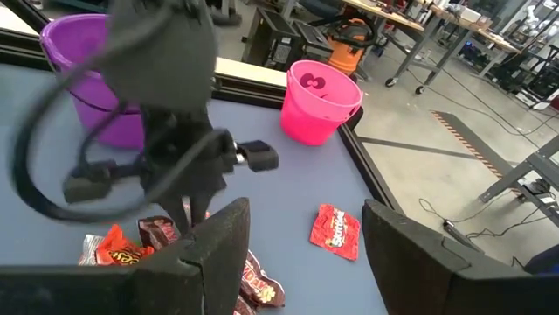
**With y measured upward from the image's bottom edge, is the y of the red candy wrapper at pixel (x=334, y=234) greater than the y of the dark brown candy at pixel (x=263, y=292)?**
yes

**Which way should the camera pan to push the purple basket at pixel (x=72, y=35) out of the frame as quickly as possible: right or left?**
right

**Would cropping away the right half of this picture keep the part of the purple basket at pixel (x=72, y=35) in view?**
yes

